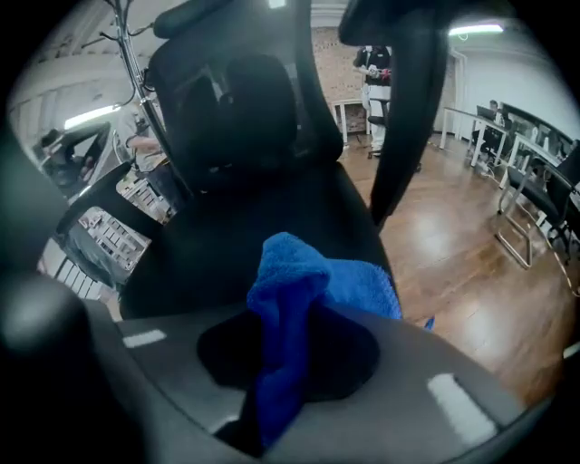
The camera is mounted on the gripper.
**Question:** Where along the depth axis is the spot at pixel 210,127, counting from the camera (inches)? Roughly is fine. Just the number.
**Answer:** 10

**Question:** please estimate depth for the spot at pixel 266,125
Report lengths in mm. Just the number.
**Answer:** 256

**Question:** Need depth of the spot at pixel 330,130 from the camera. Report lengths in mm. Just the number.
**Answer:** 265

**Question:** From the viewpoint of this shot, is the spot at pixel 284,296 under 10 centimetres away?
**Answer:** yes

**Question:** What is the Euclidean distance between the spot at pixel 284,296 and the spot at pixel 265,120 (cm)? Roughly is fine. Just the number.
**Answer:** 33

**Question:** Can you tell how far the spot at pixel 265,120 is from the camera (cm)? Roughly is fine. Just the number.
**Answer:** 25

